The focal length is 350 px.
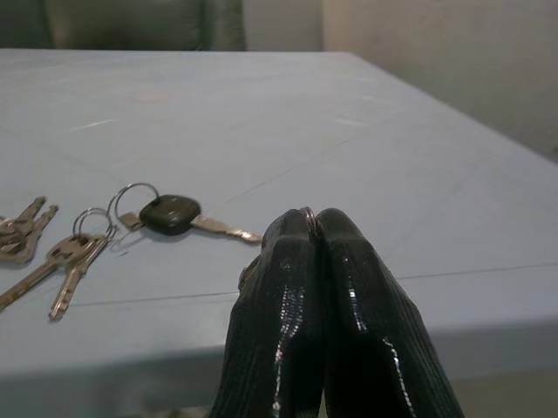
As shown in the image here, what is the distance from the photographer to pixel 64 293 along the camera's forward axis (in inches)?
6.47

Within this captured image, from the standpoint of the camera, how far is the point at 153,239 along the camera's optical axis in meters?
0.204

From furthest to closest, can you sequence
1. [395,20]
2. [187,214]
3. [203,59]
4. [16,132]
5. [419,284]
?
[395,20] > [203,59] > [16,132] > [187,214] > [419,284]

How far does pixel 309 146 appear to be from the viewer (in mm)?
323

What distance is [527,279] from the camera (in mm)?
179

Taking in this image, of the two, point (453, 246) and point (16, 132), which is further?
point (16, 132)

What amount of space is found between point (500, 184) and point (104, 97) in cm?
45.8

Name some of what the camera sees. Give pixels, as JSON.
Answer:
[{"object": "thin metal ring", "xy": [308, 211]}]

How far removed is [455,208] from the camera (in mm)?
236

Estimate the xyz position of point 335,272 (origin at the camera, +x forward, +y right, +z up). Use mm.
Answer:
(68, 11, -13)

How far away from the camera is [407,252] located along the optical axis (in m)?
0.196

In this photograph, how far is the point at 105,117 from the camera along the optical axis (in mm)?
388

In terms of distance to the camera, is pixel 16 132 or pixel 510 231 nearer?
pixel 510 231

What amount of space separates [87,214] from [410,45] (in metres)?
0.890

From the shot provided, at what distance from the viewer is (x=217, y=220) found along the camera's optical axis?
0.723 feet

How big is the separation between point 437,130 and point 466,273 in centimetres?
23.2

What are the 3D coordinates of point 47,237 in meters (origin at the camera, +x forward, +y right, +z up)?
(0.204, -0.135, -0.020)
